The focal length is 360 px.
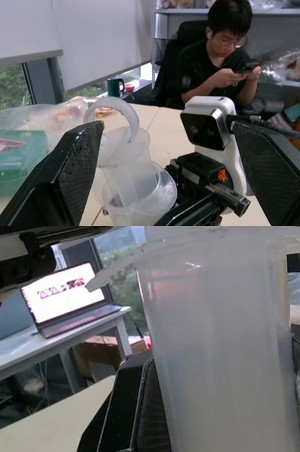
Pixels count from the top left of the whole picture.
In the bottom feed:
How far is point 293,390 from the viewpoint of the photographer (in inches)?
3.08

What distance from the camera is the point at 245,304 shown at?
7.2 cm

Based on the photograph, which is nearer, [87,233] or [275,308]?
[275,308]

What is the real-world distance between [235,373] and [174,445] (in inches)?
0.89

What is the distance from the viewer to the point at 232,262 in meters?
0.070

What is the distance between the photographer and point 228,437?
0.078m

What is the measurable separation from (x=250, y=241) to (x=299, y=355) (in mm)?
26

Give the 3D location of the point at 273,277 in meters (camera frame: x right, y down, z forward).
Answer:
(0.026, -0.013, 0.073)

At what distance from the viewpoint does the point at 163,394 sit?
0.274 feet

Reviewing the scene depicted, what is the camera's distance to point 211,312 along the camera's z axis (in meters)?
0.073

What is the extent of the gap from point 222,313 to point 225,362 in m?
0.010

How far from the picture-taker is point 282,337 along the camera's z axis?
76 millimetres

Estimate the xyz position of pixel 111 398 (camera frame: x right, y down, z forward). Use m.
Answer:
(-0.007, 0.012, 0.075)

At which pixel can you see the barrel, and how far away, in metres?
(213,389), 0.077 metres

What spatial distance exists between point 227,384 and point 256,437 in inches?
0.53

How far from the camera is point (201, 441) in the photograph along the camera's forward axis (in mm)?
80

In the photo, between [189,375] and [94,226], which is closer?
[189,375]
